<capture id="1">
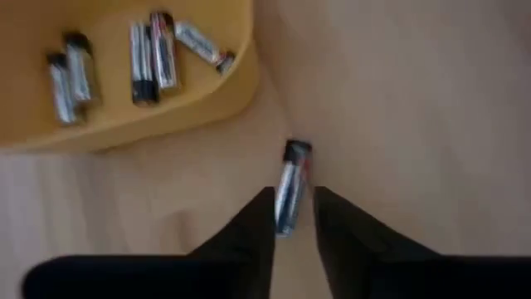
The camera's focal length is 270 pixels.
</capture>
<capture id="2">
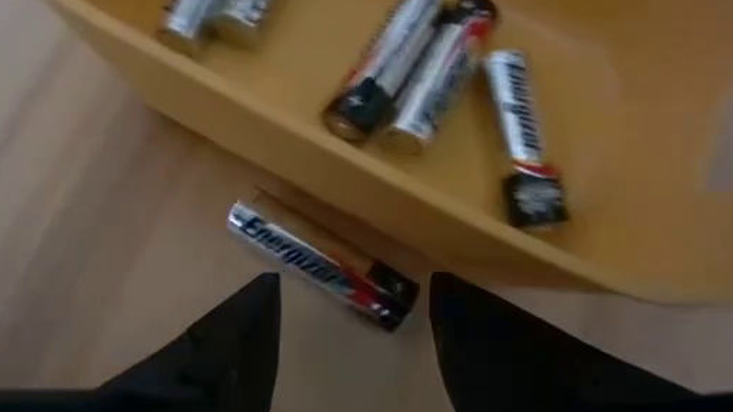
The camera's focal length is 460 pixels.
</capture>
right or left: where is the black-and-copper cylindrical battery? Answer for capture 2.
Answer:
right
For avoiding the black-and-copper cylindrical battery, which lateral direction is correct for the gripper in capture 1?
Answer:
right
